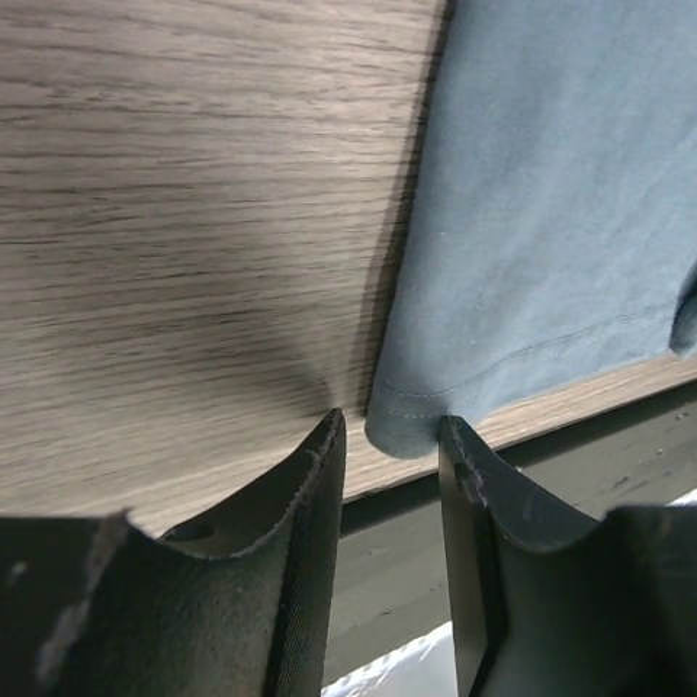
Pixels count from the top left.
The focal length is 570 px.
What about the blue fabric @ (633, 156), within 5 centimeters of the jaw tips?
No
